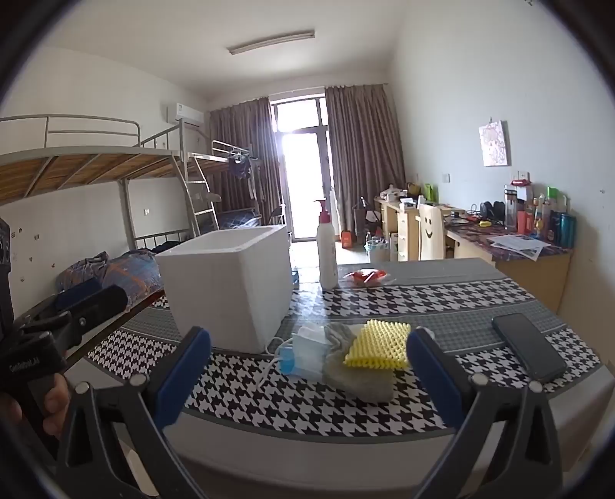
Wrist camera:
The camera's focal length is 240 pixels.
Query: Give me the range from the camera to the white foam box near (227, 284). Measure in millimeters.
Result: approximately 303 mm
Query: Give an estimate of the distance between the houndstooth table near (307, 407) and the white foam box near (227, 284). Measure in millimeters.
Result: approximately 186 mm
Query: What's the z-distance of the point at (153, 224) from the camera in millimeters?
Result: approximately 2595 mm
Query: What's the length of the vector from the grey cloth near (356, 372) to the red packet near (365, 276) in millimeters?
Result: approximately 324 mm
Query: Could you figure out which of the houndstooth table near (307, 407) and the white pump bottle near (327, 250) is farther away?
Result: the white pump bottle
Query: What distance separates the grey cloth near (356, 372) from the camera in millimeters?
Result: approximately 225 mm
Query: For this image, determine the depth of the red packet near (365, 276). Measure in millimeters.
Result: approximately 528 mm
